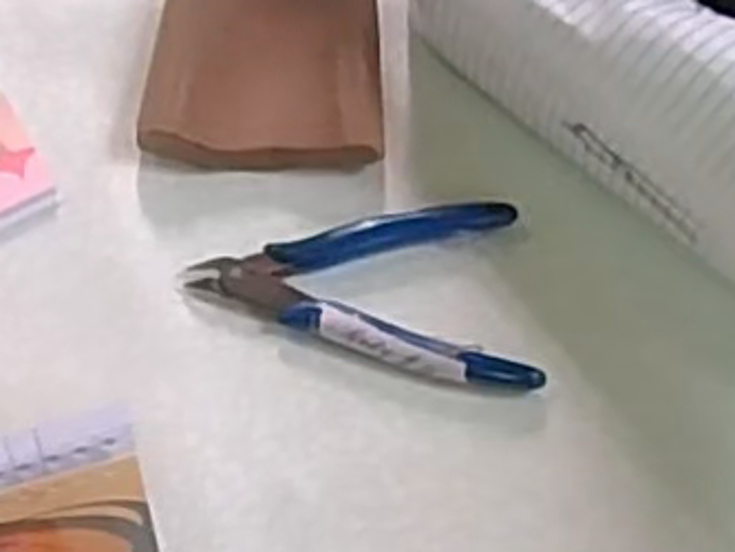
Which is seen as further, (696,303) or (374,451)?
(696,303)

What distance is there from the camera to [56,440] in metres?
0.278

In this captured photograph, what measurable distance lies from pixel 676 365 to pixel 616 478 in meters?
0.051

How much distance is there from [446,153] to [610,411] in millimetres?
116

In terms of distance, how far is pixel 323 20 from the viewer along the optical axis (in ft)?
1.646

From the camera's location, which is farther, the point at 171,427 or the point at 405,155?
the point at 405,155

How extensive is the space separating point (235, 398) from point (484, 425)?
3.43 inches

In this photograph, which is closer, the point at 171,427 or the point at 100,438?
the point at 100,438

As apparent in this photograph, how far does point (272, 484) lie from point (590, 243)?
0.152 m

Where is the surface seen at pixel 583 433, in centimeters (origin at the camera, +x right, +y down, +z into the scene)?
(7.5, 5.5, 46.2)

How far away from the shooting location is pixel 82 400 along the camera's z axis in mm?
446

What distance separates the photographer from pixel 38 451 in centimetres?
27.7

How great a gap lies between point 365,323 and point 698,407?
123 millimetres

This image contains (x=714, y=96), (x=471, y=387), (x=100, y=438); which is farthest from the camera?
(x=471, y=387)

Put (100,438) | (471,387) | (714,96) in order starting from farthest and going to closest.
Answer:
(471,387), (714,96), (100,438)

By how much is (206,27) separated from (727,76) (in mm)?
192

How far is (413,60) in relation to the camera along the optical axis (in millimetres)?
519

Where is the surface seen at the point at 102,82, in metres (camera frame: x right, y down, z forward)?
(-0.103, -0.075, 0.501)

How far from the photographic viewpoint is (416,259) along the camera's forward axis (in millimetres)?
475

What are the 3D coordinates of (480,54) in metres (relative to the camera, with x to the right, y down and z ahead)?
(0.041, -0.082, 0.489)

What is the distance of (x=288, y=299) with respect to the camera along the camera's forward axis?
46.0 centimetres

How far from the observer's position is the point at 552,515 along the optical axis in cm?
44.7

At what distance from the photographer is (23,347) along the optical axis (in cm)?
45.2
